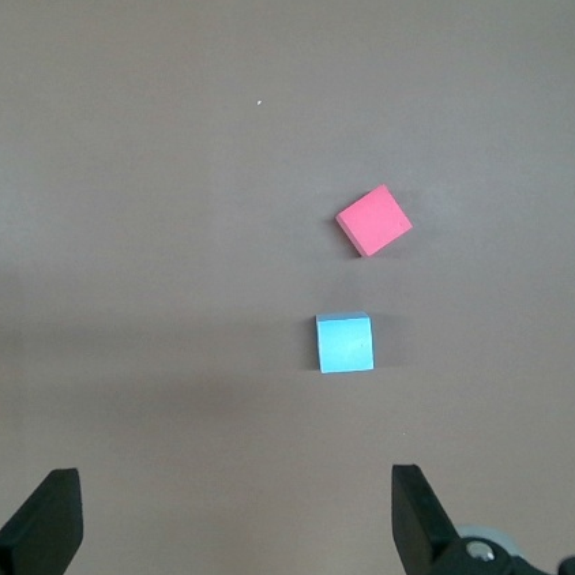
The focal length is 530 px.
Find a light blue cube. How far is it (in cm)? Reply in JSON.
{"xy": [345, 349], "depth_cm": 59.8}
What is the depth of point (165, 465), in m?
0.676
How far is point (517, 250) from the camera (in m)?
0.636
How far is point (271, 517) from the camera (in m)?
0.673
